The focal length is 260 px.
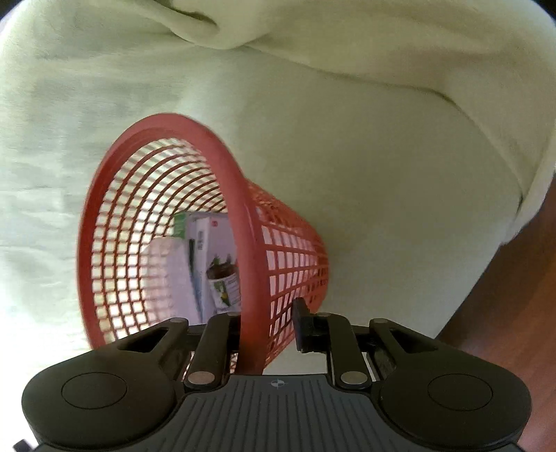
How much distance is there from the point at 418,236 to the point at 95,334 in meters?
0.308

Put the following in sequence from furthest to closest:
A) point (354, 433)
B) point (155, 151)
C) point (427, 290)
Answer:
point (427, 290) > point (155, 151) > point (354, 433)

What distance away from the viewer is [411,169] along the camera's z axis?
0.215 meters

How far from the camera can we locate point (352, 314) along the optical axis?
0.899 feet

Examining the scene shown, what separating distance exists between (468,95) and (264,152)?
243 millimetres

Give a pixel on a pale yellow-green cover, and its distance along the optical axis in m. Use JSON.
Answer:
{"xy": [382, 174], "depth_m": 0.230}

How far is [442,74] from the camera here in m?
0.176

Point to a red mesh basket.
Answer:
[167,120]

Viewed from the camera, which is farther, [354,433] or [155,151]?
[155,151]

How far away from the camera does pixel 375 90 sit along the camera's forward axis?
22.1 centimetres

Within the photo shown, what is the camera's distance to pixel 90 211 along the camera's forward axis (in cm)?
17.1

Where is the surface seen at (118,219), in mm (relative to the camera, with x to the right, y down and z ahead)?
(-139, -19, 193)

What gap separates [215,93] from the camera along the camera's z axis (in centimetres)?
34.1

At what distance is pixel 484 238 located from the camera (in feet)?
0.644

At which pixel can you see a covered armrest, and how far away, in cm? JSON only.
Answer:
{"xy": [452, 70], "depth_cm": 16.5}

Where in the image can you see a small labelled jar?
(226, 285)

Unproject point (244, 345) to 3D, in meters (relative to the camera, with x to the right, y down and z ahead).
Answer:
(-0.012, 0.038, 0.089)

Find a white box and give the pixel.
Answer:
[212, 243]

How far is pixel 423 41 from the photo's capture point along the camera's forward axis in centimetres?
14.9

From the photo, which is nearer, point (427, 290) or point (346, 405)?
point (346, 405)

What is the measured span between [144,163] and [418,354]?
206 millimetres

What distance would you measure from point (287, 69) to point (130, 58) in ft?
0.799
